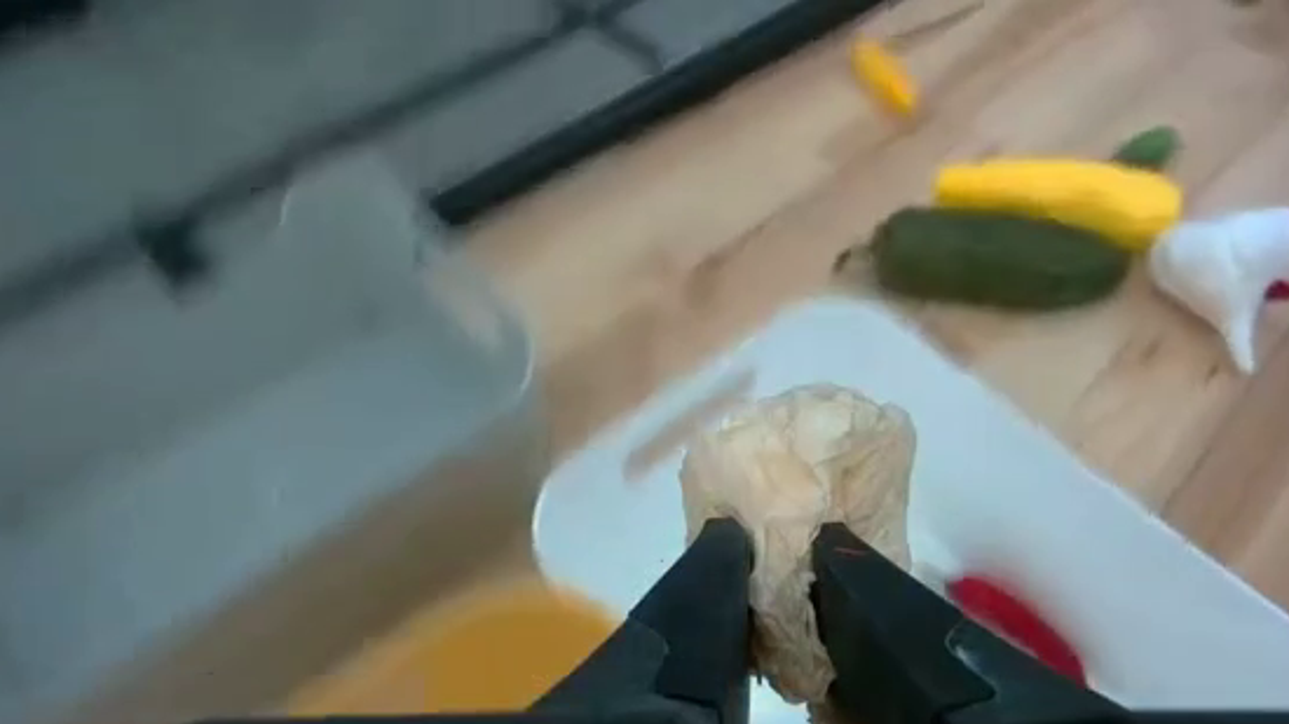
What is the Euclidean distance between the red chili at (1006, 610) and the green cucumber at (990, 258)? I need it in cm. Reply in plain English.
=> The actual distance between the red chili at (1006, 610) and the green cucumber at (990, 258) is close to 16.6 cm.
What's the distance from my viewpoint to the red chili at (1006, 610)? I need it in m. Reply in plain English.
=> Relative to the camera, the red chili at (1006, 610) sits at a depth of 0.272 m.
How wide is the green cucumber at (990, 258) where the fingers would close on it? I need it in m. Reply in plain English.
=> For the green cucumber at (990, 258), the width is 0.044 m.
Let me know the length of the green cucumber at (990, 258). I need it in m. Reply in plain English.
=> The estimate for the length of the green cucumber at (990, 258) is 0.126 m.
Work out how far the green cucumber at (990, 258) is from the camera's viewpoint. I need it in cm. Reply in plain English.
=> In camera coordinates, the green cucumber at (990, 258) has a depth of 35.1 cm.
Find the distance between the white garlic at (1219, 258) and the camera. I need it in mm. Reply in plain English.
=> The estimated depth of the white garlic at (1219, 258) from the camera is 336 mm.
